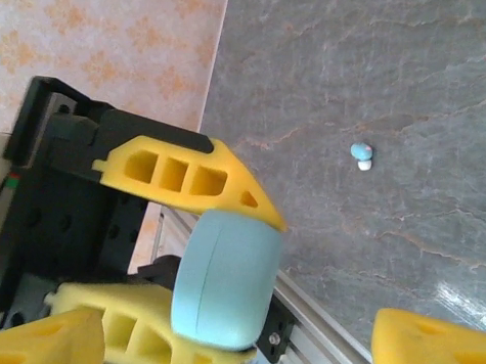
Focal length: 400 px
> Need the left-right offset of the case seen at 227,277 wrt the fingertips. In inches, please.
left 0.1 inches
